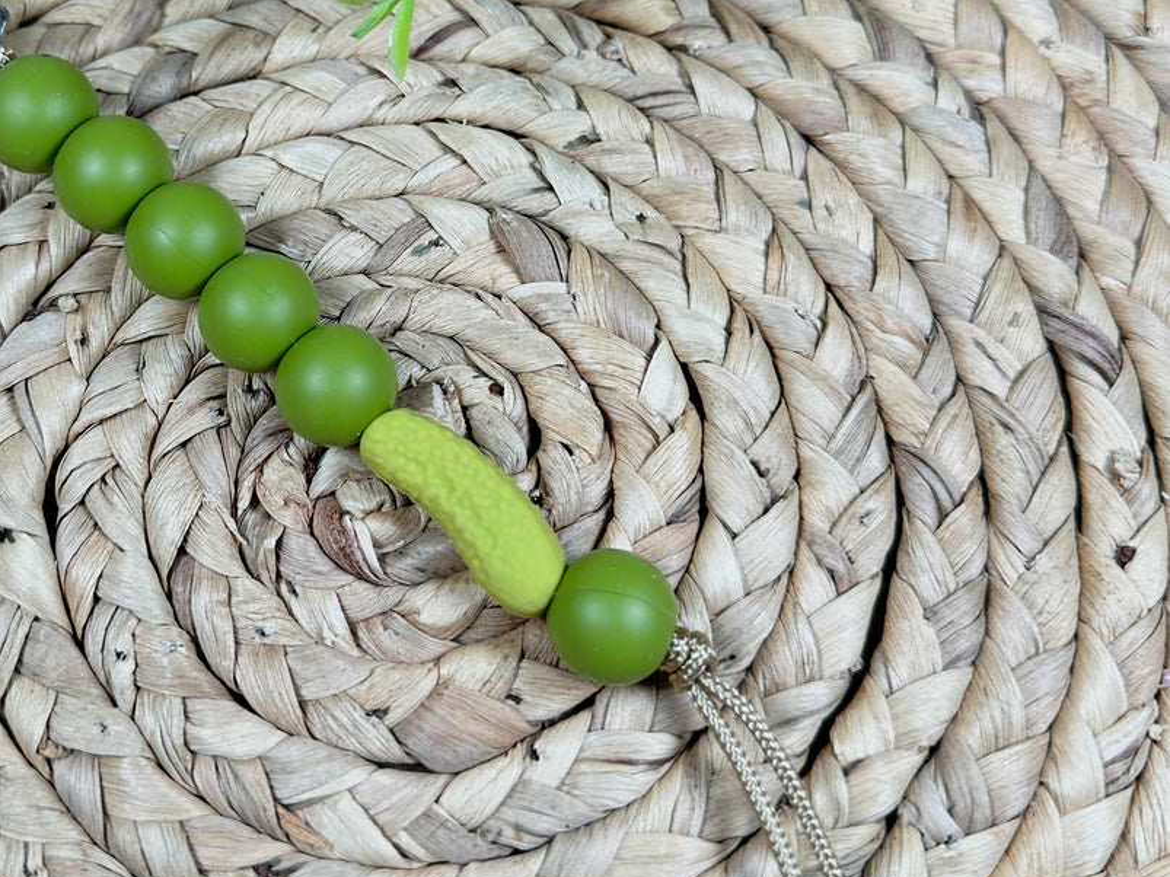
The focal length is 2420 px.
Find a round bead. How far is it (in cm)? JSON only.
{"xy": [612, 616], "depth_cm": 28.2}
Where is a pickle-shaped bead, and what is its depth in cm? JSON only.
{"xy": [469, 506], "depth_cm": 28.5}
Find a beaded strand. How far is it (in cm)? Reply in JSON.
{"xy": [316, 364], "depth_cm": 29.1}
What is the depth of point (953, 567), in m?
0.30
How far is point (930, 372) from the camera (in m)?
0.31
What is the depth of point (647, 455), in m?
0.31
